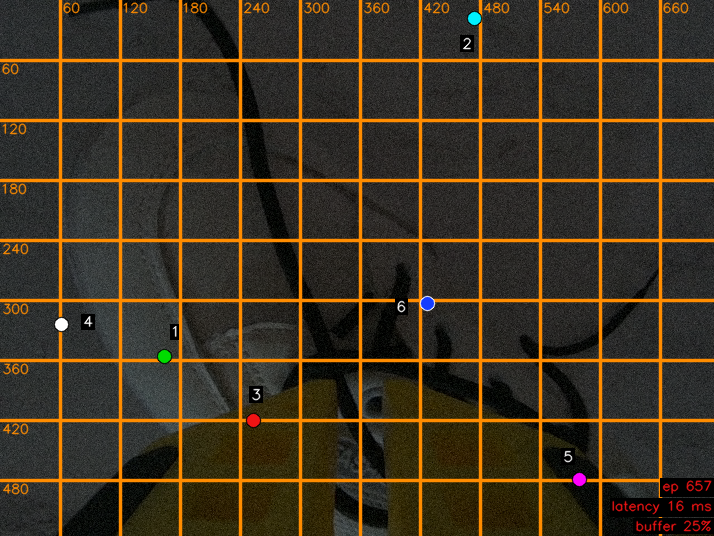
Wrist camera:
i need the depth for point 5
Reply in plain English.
It's roughly 57 millimetres from the lens.
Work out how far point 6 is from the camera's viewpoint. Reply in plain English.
I'd estimate 114 millimetres.
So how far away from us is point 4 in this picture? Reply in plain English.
Close to 127 millimetres.
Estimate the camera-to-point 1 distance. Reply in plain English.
103 millimetres from the camera.
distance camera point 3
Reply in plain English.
73 millimetres from the camera.
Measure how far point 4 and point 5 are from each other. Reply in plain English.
Roughly 136 millimetres in a straight line.
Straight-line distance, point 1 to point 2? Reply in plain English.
Somewhere around 200 millimetres.
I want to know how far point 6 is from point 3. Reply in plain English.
Estimated: 57 millimetres.
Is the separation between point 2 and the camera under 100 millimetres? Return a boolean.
false
